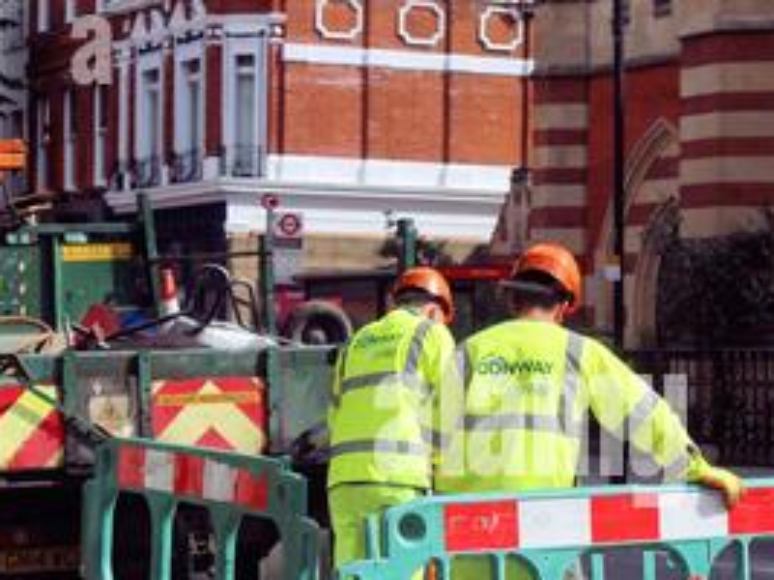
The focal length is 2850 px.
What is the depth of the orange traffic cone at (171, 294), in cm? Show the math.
Edges: (168, 267), (171, 316)
Real span ≈ 31.2 cm
Span in the image = √((171 − 168)² + (316 − 267)²) = 49 px
Distance from the camera = focal length × real span ÷ span in the image = 2850 × 31.2 ÷ 49 = 1814.7 cm
